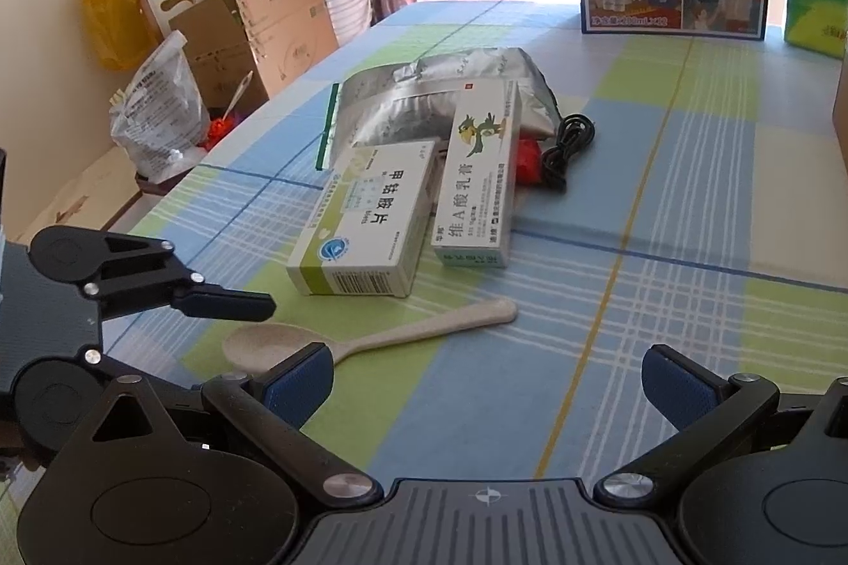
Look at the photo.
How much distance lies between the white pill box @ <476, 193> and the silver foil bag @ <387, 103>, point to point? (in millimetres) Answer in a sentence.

My estimate is 128 mm.

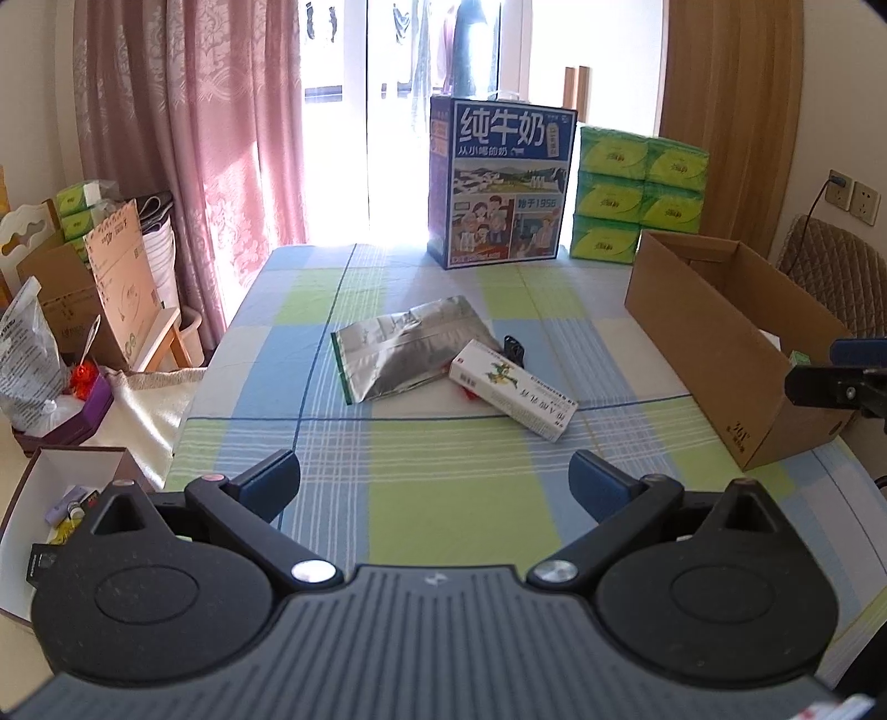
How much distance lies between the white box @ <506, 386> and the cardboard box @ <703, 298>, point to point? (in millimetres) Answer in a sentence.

My estimate is 255 mm.

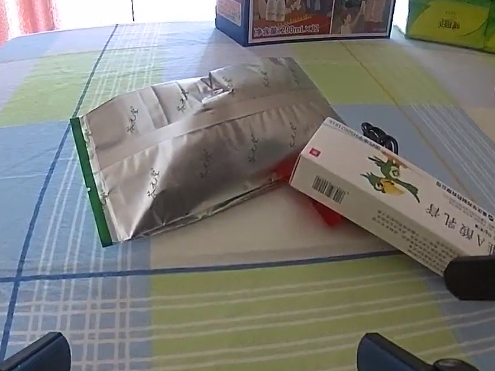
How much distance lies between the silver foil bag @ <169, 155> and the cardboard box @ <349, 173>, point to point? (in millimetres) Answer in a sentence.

My estimate is 97 mm.

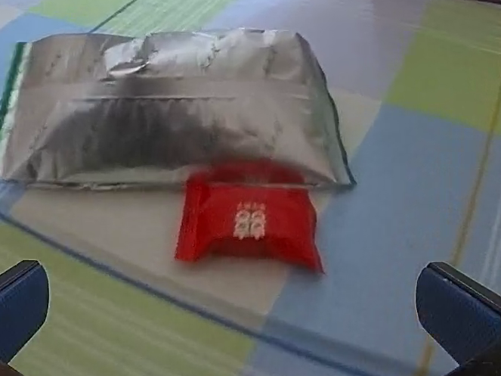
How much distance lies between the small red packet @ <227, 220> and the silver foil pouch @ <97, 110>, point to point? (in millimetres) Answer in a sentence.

My estimate is 87 mm.

